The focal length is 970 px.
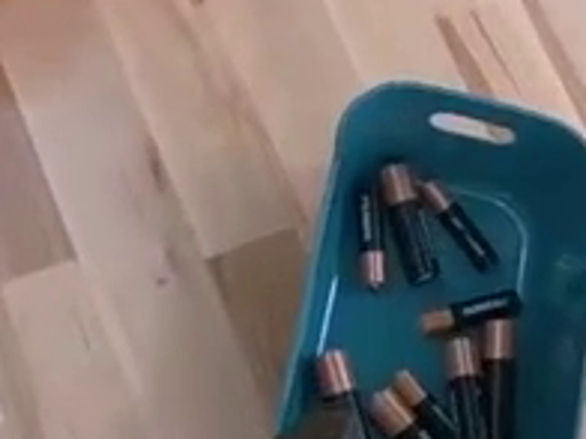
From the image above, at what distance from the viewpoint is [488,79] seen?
1.422ft

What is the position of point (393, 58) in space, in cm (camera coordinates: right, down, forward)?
(4.6, -7.1, 43.3)

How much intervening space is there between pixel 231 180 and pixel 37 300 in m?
0.088

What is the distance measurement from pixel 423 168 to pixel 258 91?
0.255 ft

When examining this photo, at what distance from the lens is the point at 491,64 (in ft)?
1.431

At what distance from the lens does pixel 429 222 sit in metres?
0.406

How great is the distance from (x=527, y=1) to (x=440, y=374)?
7.22 inches

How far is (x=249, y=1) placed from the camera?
0.437 meters

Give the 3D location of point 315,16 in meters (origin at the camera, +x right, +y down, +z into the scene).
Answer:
(0.012, -0.088, 0.437)

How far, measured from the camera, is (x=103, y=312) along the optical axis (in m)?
0.387

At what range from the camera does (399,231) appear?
15.66 inches

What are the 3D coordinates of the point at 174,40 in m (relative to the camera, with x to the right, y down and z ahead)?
(-0.047, -0.074, 0.427)

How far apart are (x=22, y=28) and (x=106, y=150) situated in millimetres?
63

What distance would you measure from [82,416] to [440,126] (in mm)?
177

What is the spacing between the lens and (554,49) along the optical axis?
1.449 feet

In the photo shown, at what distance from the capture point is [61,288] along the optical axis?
1.277 feet

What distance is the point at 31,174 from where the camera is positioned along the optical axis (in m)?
0.403
